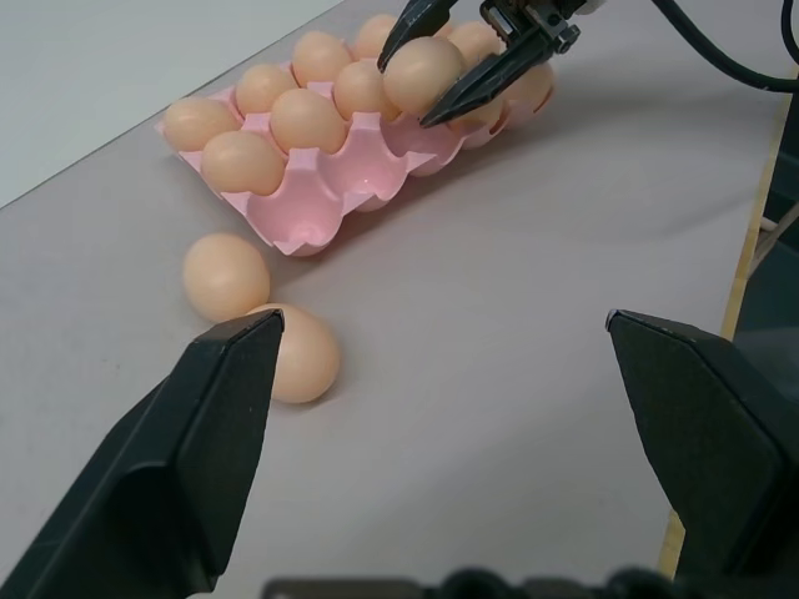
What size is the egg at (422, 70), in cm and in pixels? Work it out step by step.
True size ≈ 4.3 cm
Endpoints: (392, 102), (449, 42)
Apparent size = √((449 − 392)² + (102 − 42)²) = 83 px
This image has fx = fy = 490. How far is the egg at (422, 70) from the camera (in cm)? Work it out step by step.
Distance from the camera = focal length × true size / apparent size = 490 × 4.3 / 83 = 25.4 cm
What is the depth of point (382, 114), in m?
0.296
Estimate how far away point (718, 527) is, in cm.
6.9
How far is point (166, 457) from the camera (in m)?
0.058
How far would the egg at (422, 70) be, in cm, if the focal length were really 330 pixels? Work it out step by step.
Distance from the camera = focal length × true size / apparent size = 330 × 4.3 / 83 = 17.1 cm
